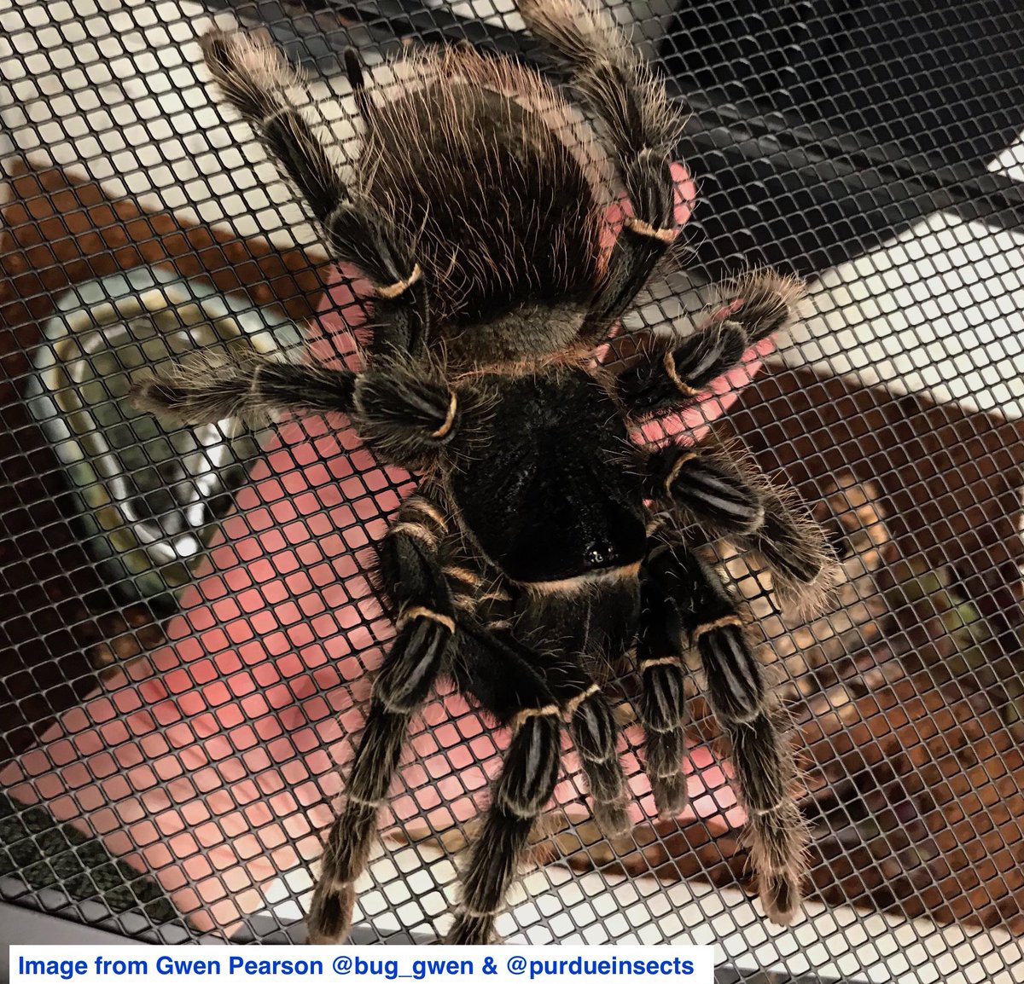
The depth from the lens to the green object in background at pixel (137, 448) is 33.6 centimeters.
